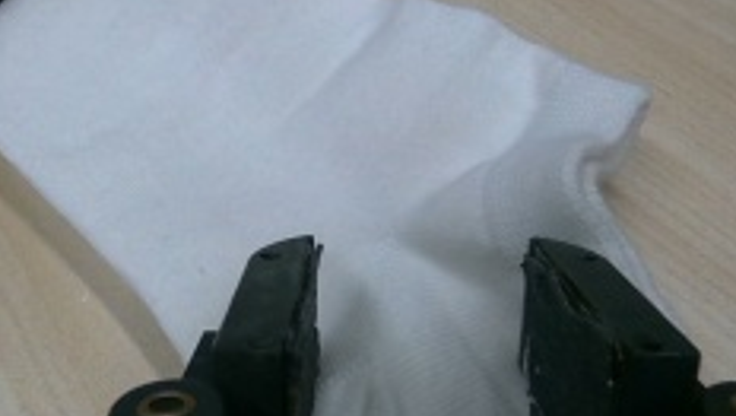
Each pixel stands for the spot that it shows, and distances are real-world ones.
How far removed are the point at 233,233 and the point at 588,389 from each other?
61 millimetres

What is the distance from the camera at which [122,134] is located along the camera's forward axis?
0.421 ft

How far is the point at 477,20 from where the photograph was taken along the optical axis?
0.125 metres

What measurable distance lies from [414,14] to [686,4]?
0.065 m

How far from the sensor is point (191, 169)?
12.2cm

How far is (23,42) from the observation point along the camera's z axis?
144mm

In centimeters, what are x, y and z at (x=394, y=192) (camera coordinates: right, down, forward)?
(0.4, -0.2, 10.9)

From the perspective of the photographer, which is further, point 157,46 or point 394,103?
point 157,46

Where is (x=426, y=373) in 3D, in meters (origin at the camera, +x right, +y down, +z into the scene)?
(0.008, 0.022, 0.092)

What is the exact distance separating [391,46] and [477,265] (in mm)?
49

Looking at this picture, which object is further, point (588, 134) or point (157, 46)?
point (157, 46)

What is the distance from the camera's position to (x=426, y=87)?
0.391ft

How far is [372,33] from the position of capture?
0.440 feet

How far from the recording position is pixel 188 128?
12.8cm

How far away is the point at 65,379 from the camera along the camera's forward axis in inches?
4.63

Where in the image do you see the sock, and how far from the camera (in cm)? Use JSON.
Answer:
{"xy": [214, 74], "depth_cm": 13.5}

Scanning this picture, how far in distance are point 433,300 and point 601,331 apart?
0.101ft

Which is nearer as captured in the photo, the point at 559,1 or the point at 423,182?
the point at 423,182
